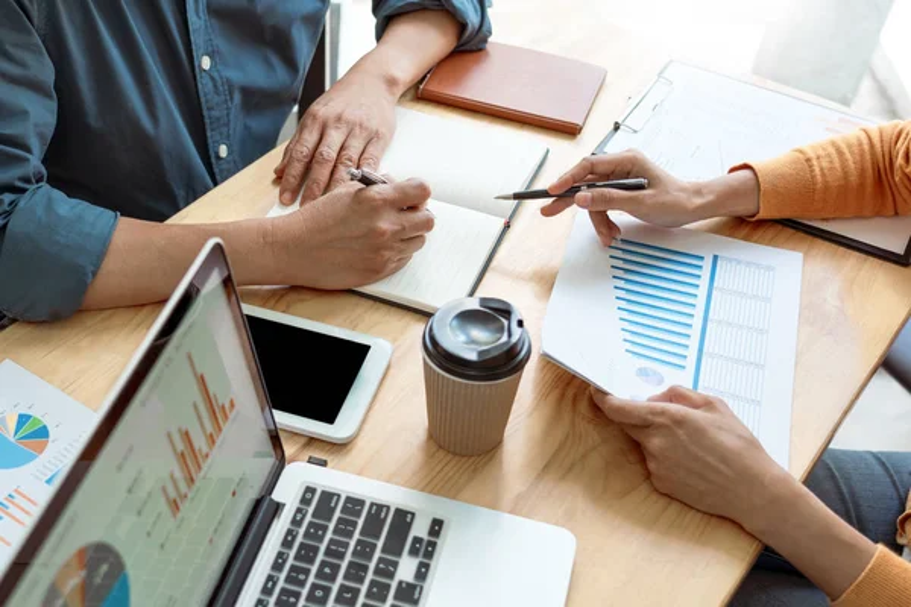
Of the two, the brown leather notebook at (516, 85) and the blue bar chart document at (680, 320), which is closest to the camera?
blue bar chart document
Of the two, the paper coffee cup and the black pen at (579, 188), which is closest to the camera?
paper coffee cup
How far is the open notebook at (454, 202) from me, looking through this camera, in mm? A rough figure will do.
1166
